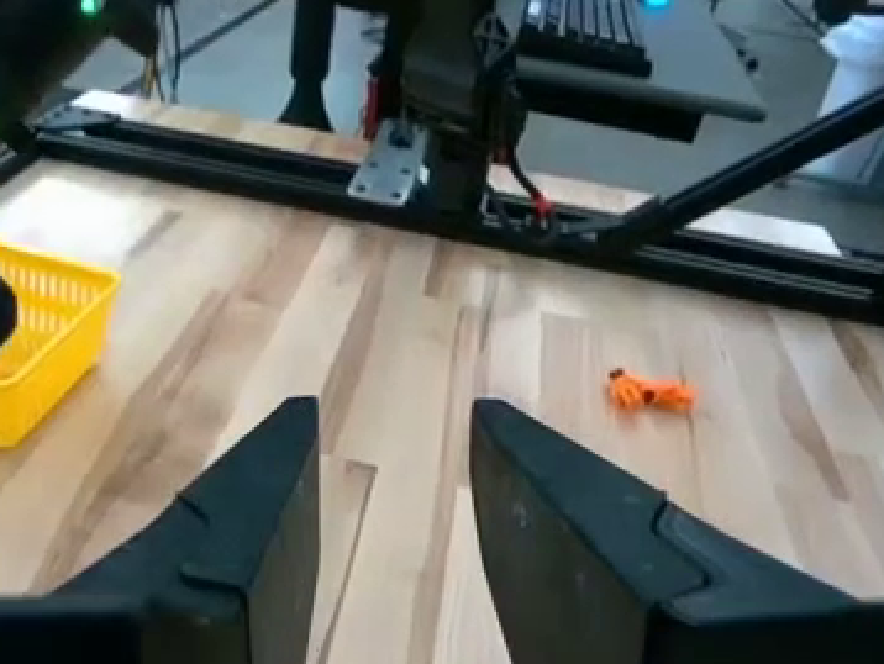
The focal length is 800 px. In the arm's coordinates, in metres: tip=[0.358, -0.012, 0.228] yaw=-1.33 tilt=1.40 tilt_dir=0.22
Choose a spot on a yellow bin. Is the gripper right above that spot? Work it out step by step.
Yellow bin: pixel (48, 356)
Spot straight below the gripper: below the image
Offset right in the image: about -0.129 m
Offset up in the image: about 0.250 m
Image right, in the arm's axes = (cos(yaw), sin(yaw)) = (cos(-1.33), sin(-1.33)) = (0.238, -0.971)
Image up, in the arm's axes = (-sin(yaw), cos(yaw)) = (0.971, 0.238)
Move = offset right * image right + offset up * image up = -0.129 * (0.238, -0.971) + 0.250 * (0.971, 0.238) = (0.212, 0.185) m
Goal = tip + move = (0.358, -0.012) + (0.212, 0.185) = (0.570, 0.173) m
Length of the move = sqrt(0.212^2 + 0.185^2) = 0.281 m
Lined up (within 0.02 m)? 0.281 >= 0.02, so no
